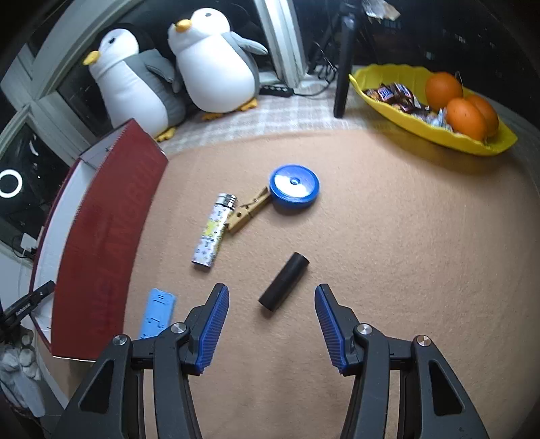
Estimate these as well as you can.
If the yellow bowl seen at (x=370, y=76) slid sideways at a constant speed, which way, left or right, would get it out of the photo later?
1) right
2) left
2)
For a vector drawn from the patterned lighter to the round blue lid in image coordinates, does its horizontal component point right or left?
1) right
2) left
1)
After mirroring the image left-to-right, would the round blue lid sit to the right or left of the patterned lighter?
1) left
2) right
1)
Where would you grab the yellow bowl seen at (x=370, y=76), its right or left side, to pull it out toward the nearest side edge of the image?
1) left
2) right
2)
